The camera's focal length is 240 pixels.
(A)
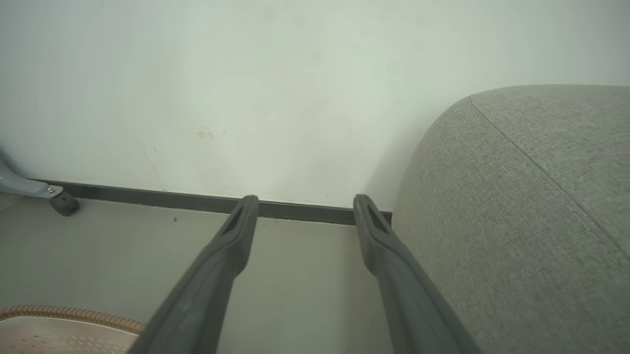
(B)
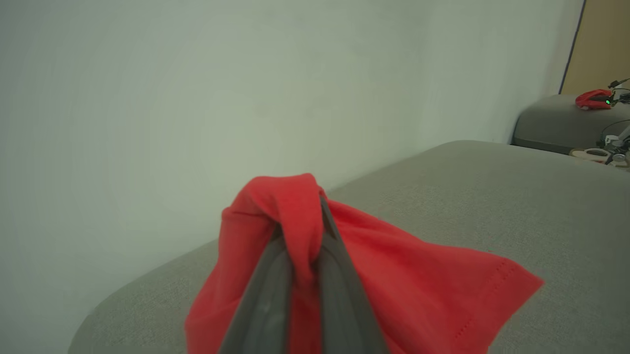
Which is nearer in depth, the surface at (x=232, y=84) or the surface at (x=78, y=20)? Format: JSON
{"result": "surface at (x=78, y=20)"}

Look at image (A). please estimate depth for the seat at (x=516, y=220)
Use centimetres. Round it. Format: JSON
{"result_cm": 14}

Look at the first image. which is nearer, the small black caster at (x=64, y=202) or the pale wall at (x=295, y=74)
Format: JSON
{"result": "pale wall"}

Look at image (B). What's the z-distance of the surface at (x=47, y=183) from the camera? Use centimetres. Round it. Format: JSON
{"result_cm": 25}

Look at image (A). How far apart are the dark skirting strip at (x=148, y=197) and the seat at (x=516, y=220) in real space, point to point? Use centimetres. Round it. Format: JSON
{"result_cm": 67}

